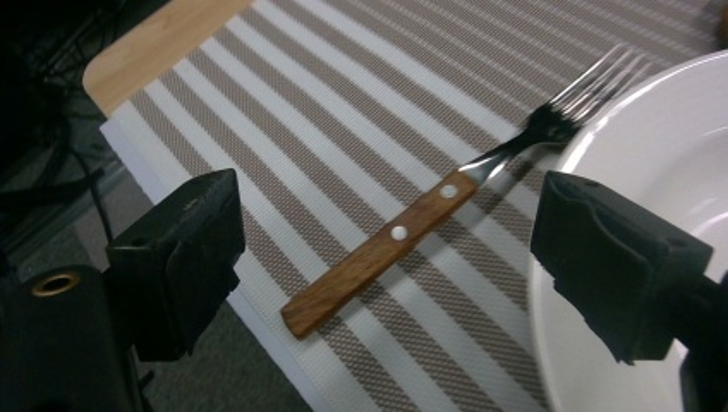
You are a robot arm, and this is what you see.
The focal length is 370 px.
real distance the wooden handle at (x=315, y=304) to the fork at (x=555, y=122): 5.6 inches.
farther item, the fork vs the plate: The fork.
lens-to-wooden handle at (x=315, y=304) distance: 5.9 inches.
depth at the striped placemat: 8.4 inches.
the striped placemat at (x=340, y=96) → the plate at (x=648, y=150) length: 5.8 inches.
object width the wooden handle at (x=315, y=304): 0.5 inches.
